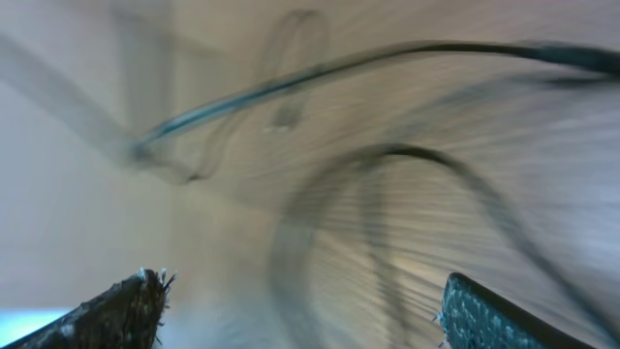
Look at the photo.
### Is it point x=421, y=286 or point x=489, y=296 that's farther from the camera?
Point x=421, y=286 is the farther one.

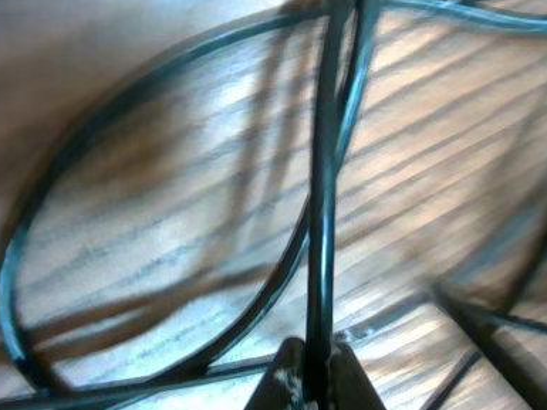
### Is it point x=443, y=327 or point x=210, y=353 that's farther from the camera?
Point x=443, y=327 is the farther one.

